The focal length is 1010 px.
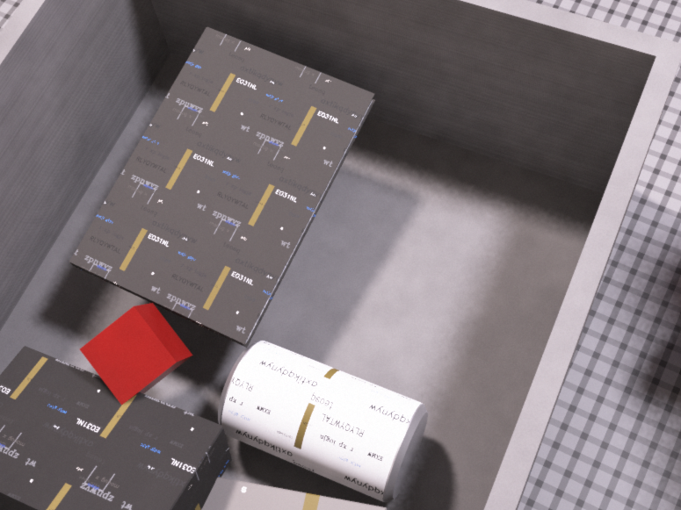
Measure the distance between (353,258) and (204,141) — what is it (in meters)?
0.138

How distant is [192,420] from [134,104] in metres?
0.305

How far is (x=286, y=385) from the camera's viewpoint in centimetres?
62.7

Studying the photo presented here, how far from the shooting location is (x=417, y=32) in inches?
26.27

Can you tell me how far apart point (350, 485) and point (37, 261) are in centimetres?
29.6

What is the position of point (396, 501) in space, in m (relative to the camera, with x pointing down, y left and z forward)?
(0.161, -0.037, 0.655)

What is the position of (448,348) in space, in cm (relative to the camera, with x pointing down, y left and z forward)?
(6.5, -7.5, 69.8)

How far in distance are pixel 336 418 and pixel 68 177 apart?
0.288 m

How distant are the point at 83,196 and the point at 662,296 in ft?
1.430

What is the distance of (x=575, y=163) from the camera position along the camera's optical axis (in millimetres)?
723

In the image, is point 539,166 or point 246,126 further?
point 539,166

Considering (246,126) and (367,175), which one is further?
(367,175)

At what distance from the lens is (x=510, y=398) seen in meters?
0.679

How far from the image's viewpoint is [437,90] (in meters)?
0.716

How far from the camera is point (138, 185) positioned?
0.683 meters

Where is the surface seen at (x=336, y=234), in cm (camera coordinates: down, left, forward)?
(-1.5, 0.3, 74.5)

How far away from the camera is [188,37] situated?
0.797 m

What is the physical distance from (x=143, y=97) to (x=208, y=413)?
27.5 cm

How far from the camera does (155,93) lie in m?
0.815

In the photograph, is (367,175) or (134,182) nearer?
(134,182)

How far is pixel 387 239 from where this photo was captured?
2.427 feet
